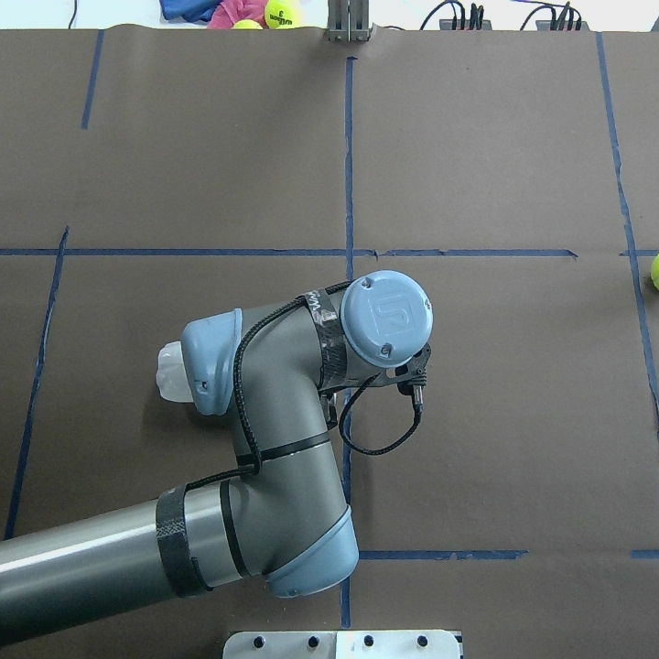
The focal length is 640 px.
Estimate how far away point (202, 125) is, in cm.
97.4
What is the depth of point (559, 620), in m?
0.735
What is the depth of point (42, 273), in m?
0.886
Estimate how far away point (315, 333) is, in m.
0.496
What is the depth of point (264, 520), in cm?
46.7
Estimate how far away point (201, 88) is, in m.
0.994
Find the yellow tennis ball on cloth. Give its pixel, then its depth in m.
(278, 14), 1.121 m
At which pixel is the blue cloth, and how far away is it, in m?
(199, 10), 1.171 m
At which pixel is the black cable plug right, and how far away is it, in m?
(568, 19), 1.126 m
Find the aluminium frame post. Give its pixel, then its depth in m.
(348, 20), 0.990 m
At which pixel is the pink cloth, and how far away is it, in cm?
(227, 13), 115.9 cm
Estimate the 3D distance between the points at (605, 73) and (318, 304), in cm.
76.1
